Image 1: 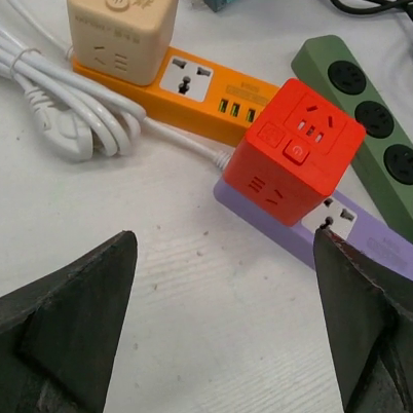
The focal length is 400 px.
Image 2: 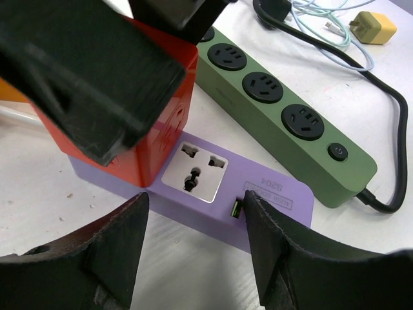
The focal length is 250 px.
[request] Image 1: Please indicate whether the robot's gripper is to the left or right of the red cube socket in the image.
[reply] left
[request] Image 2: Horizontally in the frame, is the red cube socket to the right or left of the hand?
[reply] left
